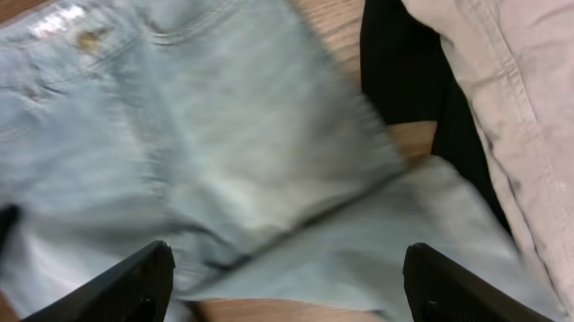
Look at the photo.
Q: how much further does the gripper need to advance to be level with the denim near (176,127)
1) 20.6 centimetres 2) 10.3 centimetres
A: 1
Q: For alignment with the beige garment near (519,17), how should the TCP move sideways and vertically in the tool frame?
1) right by 13.8 centimetres and up by 6.0 centimetres 2) right by 13.8 centimetres and down by 6.0 centimetres 3) left by 13.8 centimetres and down by 6.0 centimetres 4) left by 13.8 centimetres and up by 6.0 centimetres
A: 1
Q: how far do I still have to push forward to be even with the black cloth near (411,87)
1) 34.4 centimetres 2) 141.9 centimetres 3) 69.9 centimetres 4) 16.9 centimetres
A: 4
Q: Would the hand remain short of the beige garment following a 8.7 centimetres forward move along its axis?
1) Yes 2) No
A: 1
Q: What left-right and up-down translation of the end effector aligns it with the black cloth, leaving depth alone?
1) right by 9.3 centimetres and up by 0.7 centimetres 2) left by 9.3 centimetres and up by 0.7 centimetres
A: 1
